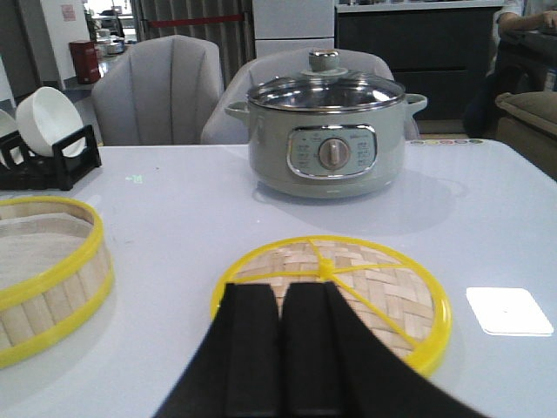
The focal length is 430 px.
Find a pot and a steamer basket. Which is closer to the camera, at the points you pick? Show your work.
Pot: at (325, 125), depth ~ 55.9 cm
Steamer basket: at (45, 305), depth ~ 37.8 cm
Comparison: 37.8 < 55.9
Closer: steamer basket
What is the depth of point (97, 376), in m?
0.355
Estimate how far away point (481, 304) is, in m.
0.416
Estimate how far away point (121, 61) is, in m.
1.505
